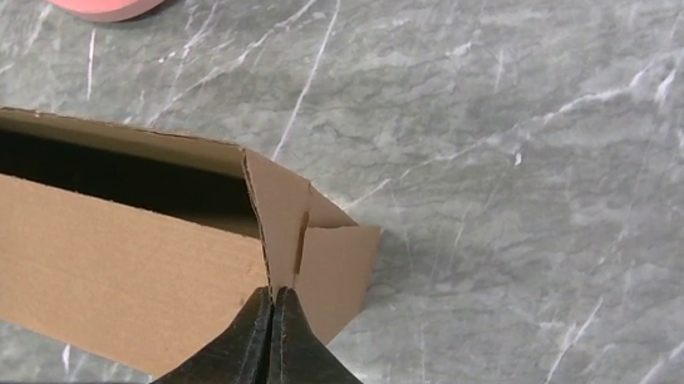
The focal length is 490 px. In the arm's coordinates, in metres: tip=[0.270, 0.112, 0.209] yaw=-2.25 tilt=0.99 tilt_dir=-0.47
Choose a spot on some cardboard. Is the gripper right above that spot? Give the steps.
Cardboard: pixel (116, 241)
Spot straight below the gripper: (376, 289)
Gap right in the image ≈ -0.067 m
Gap up in the image ≈ 0.021 m
Image right, in the arm's axes = (cos(yaw), sin(yaw)) = (cos(-2.25), sin(-2.25)) = (-0.628, -0.778)
Image up, in the arm's axes = (-sin(yaw), cos(yaw)) = (0.778, -0.628)
Move = gap right × image right + gap up × image up = -0.067 × (-0.628, -0.778) + 0.021 × (0.778, -0.628) = (0.058, 0.039) m
Goal = tip + move = (0.270, 0.112) + (0.058, 0.039) = (0.328, 0.151) m
Distance to move = √(0.058² + 0.039²) = 0.070 m
Lined up (within 0.02 m)? 0.070 ≥ 0.02, so no
